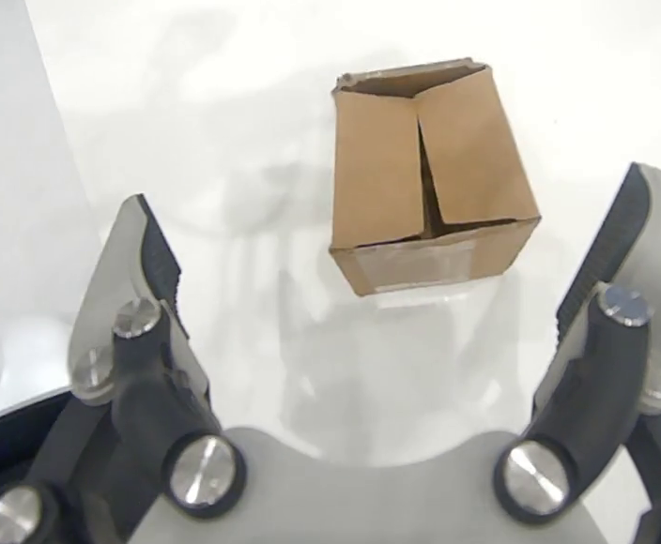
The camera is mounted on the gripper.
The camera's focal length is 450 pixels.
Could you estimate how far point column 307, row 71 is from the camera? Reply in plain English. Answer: Along the camera's viewing axis, point column 307, row 71 is 29.2 cm out.
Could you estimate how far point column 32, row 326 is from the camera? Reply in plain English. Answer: Along the camera's viewing axis, point column 32, row 326 is 59.0 cm out.
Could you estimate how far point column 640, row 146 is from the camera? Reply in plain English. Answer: Along the camera's viewing axis, point column 640, row 146 is 24.5 cm out.
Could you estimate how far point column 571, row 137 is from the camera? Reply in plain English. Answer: Along the camera's viewing axis, point column 571, row 137 is 25.3 cm out.
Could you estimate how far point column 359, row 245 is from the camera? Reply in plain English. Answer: Along the camera's viewing axis, point column 359, row 245 is 17.8 cm out.
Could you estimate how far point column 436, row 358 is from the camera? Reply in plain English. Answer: Along the camera's viewing axis, point column 436, row 358 is 23.5 cm out.
